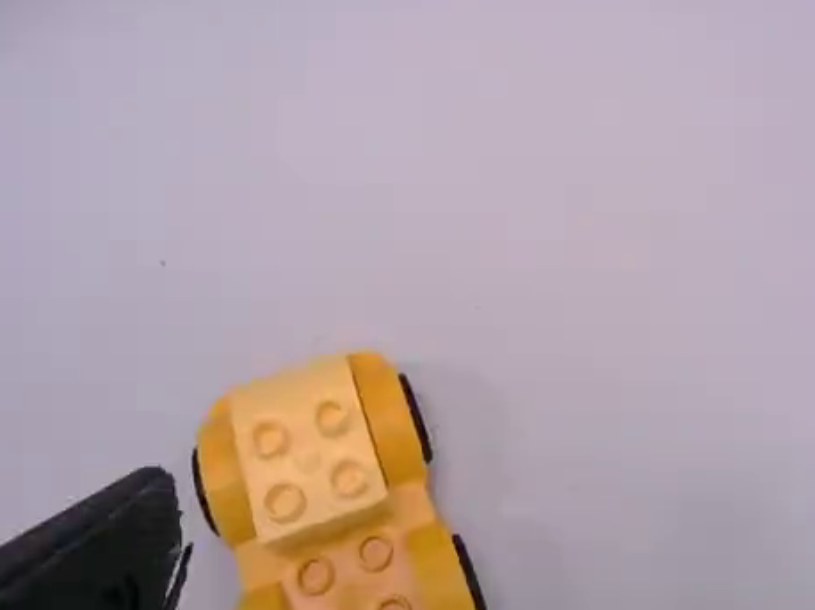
Question: Which way must you shift to be aligned with the yellow toy-brick car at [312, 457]: left or right?
Answer: left

Question: how far do I still have to push forward to be even with the yellow toy-brick car
(in m)
Answer: 0.062m

